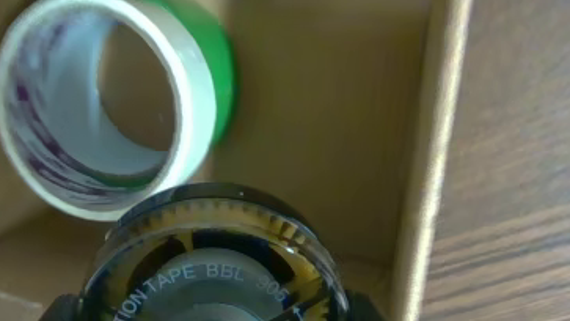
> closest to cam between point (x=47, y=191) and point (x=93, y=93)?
point (x=47, y=191)
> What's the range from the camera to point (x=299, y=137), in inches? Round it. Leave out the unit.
10
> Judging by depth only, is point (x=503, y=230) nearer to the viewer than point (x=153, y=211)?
No.
